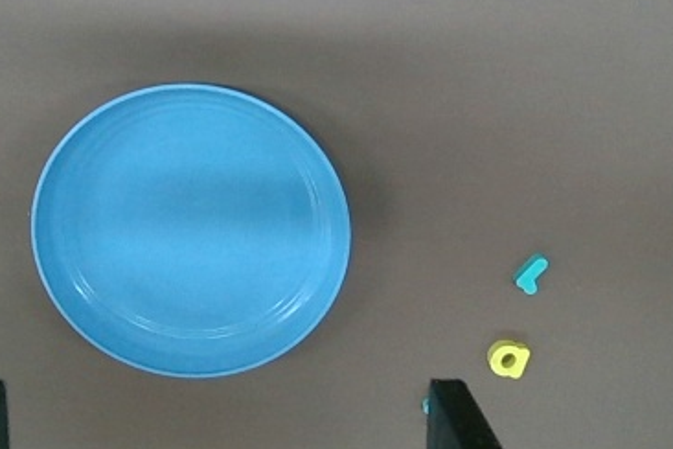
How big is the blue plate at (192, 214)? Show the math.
Actual span ≈ 19.8 cm
Edge pixels: (32, 230), (350, 230)
Apparent span = 350 - 32 = 318 px
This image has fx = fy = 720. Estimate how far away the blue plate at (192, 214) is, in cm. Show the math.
Depth = focal length * actual span / apparent span = 720 * 19.8 / 318 = 44.8 cm
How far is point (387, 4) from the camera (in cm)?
42.9
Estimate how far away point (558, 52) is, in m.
0.437
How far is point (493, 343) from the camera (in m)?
0.492
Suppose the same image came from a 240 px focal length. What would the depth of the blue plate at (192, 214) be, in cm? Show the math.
Depth = focal length * actual span / apparent span = 240 * 19.8 / 318 = 14.9 cm
